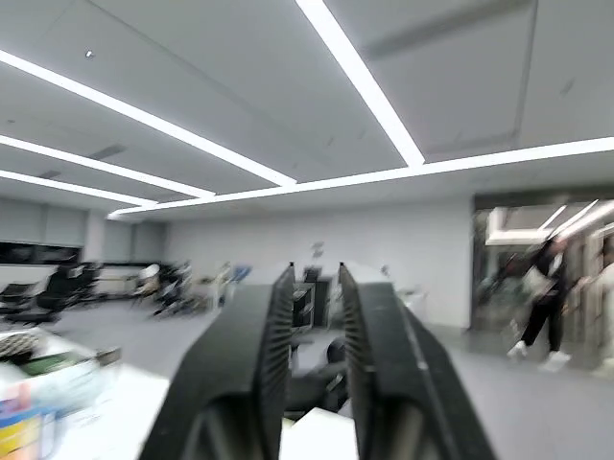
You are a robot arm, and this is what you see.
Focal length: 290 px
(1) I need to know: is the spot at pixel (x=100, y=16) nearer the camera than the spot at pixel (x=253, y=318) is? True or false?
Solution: false
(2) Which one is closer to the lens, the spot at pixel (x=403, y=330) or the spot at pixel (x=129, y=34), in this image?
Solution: the spot at pixel (x=403, y=330)
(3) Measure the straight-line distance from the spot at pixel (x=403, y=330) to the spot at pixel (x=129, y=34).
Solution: about 9.1 ft
